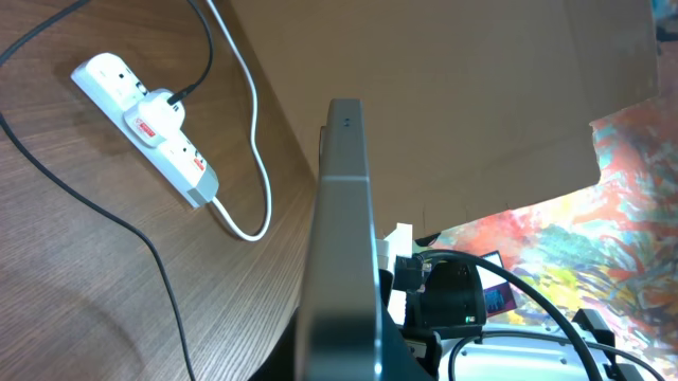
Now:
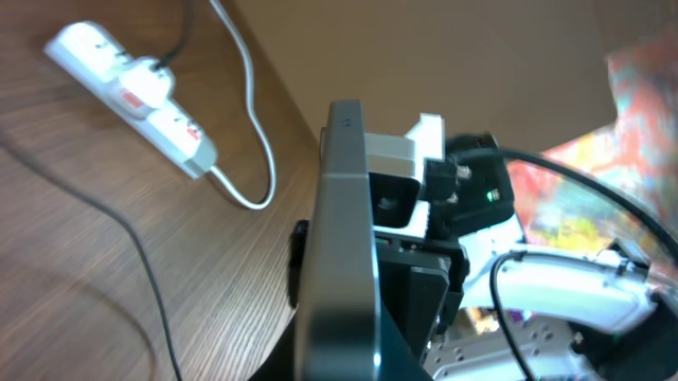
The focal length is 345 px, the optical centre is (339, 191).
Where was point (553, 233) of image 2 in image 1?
[535, 281]
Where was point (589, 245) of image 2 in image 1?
[570, 294]
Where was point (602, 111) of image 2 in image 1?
[586, 170]
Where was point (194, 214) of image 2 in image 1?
[191, 243]
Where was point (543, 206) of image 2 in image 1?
[527, 254]
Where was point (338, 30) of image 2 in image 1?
[343, 72]
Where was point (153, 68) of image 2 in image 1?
[171, 101]
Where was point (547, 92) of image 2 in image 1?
[535, 148]
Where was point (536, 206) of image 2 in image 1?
[519, 253]
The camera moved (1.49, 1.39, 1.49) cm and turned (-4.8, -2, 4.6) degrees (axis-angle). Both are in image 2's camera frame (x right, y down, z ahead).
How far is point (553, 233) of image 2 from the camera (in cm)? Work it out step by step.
Match in image 1: (535, 281)
Lens distortion: small
Corrected for the turn = (535, 281) rotated by (4.8, 2, -4.6) degrees = (553, 236)
Shift in y = 236 - 233 = 3 px, too small to triangulate
Depth ≈ 251.8 cm
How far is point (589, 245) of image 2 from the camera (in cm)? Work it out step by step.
Match in image 1: (570, 294)
Lens distortion: small
Corrected for the turn = (570, 294) rotated by (4.8, 2, -4.6) degrees = (590, 246)
Shift in x = 590 - 589 = 1 px, too small to triangulate
Depth ≈ 251.6 cm
